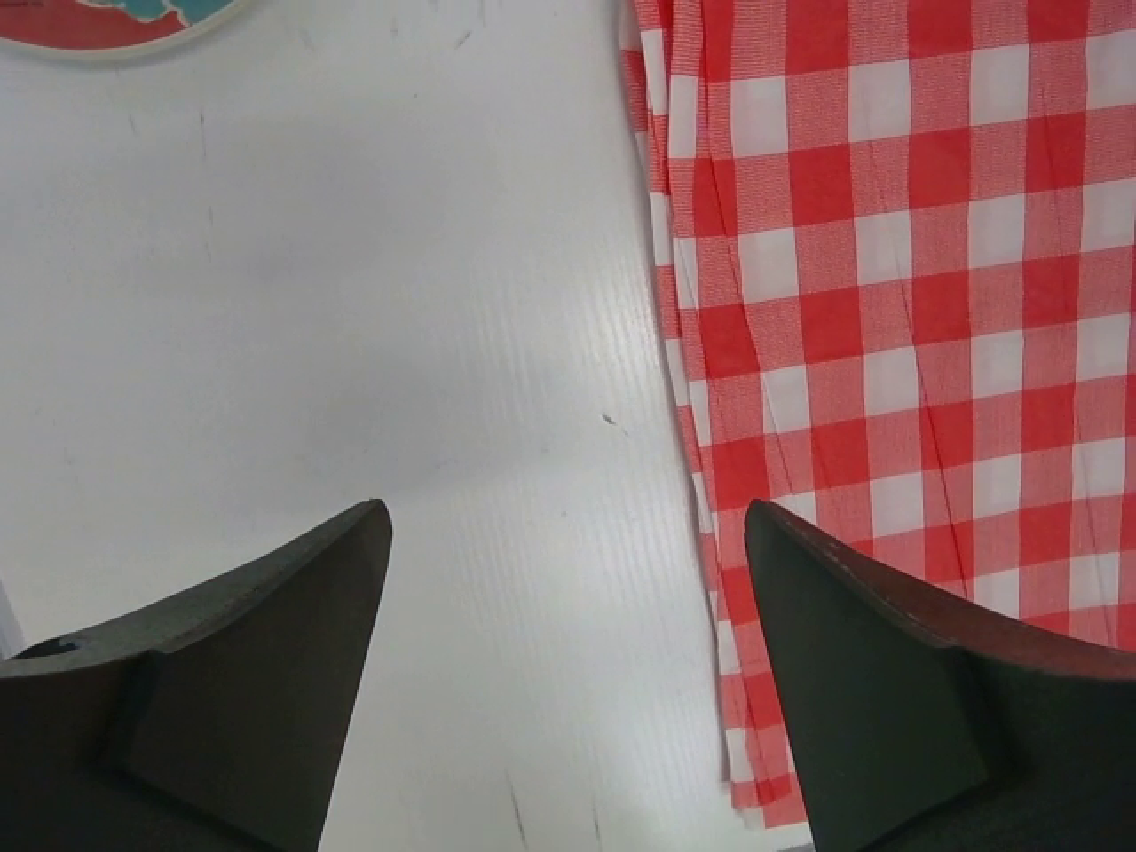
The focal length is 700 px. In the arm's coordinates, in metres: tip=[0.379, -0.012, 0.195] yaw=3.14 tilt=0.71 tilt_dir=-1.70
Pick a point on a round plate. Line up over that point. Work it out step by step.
Round plate: at (57, 34)
Going straight down, the gripper lands at: (509, 410)
Error right in the picture ≈ -0.165 m
Error up in the picture ≈ 0.149 m
Picture right, in the arm's axes = (cos(yaw), sin(yaw)) = (cos(3.14), sin(3.14)) = (-1.000, 0.002)
Picture up, in the arm's axes = (-sin(yaw), cos(yaw)) = (-0.002, -1.000)
Move = error right · picture right + error up · picture up = -0.165 · (-1.000, 0.002) + 0.149 · (-0.002, -1.000) = (0.165, -0.149) m
Target = tip + move = (0.379, -0.012) + (0.165, -0.149) = (0.544, -0.161) m
Length of the move = √(0.165² + (-0.149)²) = 0.222 m
Lined up before the move (within 0.02 m)? 0.222 ≥ 0.02, so no
